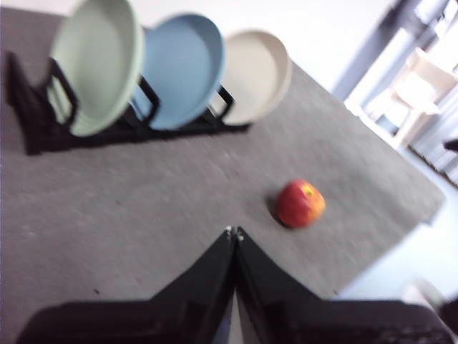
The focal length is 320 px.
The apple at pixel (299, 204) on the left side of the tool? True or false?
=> False
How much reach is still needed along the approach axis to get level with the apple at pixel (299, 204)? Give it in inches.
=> 12.8 inches from the fingertips.
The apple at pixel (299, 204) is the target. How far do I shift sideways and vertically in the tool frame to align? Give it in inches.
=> It's 3.9 inches to the right and 5.7 inches down in the gripper's frame.
